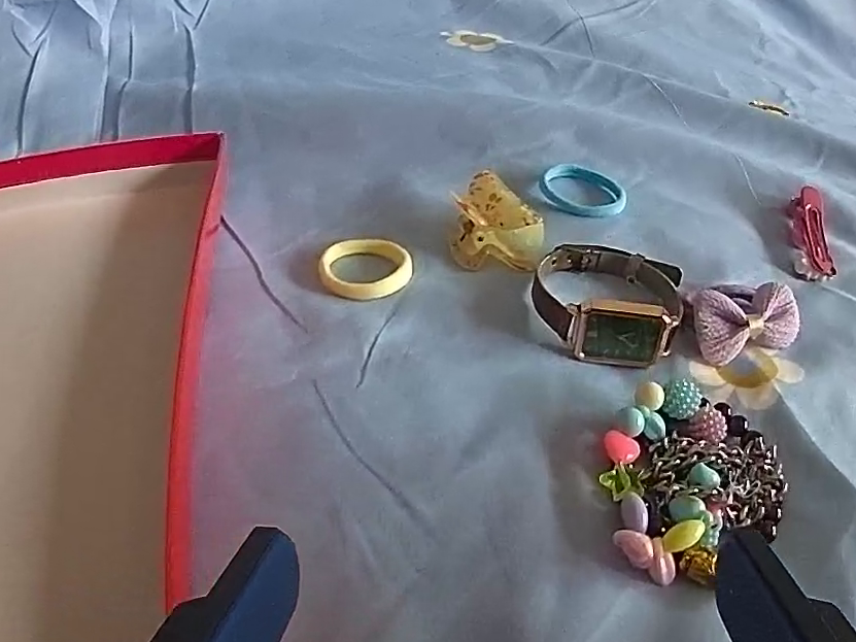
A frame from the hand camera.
Edge to edge, the watch located at [607, 331] spans 6 cm.
The Euclidean distance from the red-rimmed box located at [29, 540] to the lilac fabric bow located at [732, 317] measures 26 cm.
Between the red-rimmed box located at [29, 540] and the watch located at [607, 331], the one lying at greater depth is the watch.
